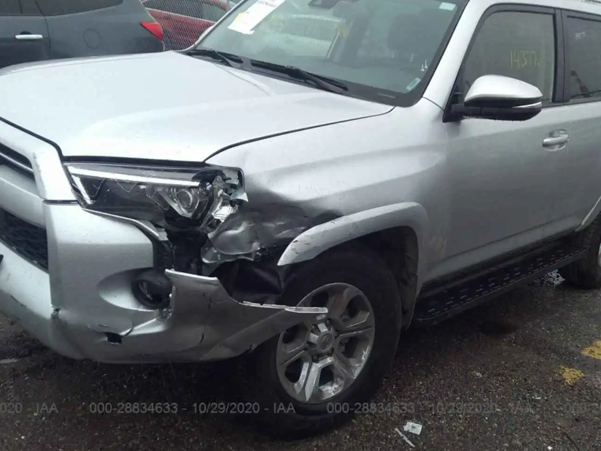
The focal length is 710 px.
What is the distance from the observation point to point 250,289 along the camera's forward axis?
94.5 inches

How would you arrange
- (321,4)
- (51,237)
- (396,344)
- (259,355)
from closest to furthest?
(51,237) < (259,355) < (396,344) < (321,4)

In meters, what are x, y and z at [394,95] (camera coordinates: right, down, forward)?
(0.41, -0.56, 3.06)

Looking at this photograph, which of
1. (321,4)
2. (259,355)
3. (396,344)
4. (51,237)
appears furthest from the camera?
(321,4)

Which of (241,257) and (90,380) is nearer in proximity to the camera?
(241,257)

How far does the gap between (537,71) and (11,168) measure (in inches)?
105

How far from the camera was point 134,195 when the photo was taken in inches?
89.5

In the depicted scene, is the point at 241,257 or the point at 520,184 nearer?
the point at 241,257

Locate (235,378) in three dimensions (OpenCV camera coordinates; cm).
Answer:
(-25, 59, 273)

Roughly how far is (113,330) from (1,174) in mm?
768

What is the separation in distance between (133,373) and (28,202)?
1.22 meters

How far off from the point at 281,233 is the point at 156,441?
1.09 metres

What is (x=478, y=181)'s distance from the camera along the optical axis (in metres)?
3.24

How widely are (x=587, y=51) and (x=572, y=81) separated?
12.9 inches

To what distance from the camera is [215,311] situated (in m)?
2.29

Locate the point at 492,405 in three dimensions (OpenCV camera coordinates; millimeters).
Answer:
(934, 875, 3398)

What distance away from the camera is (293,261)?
2423 mm

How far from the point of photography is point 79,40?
628 centimetres

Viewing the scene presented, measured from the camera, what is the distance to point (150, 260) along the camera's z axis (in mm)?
2235

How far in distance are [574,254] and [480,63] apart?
1.75 metres

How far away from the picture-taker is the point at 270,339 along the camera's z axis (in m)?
2.61

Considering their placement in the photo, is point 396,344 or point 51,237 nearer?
point 51,237

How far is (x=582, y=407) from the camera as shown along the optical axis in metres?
3.47
